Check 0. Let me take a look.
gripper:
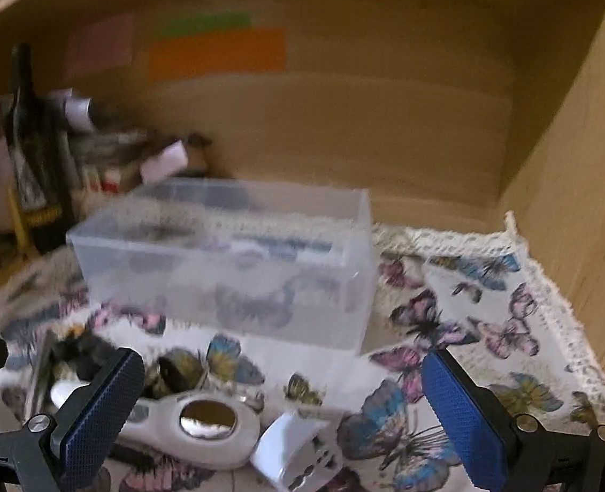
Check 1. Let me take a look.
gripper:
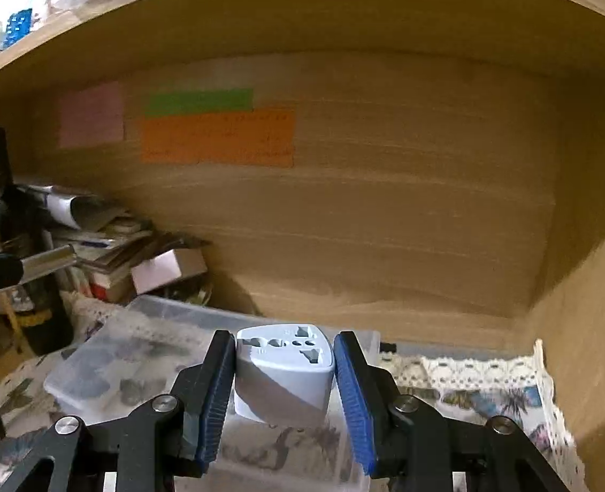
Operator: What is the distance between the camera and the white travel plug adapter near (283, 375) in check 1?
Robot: 97 mm
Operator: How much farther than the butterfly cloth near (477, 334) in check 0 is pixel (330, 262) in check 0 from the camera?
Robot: 101 mm
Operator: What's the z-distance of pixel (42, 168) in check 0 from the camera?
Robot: 309 mm
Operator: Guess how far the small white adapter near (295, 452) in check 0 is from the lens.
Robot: 132 mm
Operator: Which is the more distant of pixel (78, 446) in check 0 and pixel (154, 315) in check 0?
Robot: pixel (154, 315) in check 0
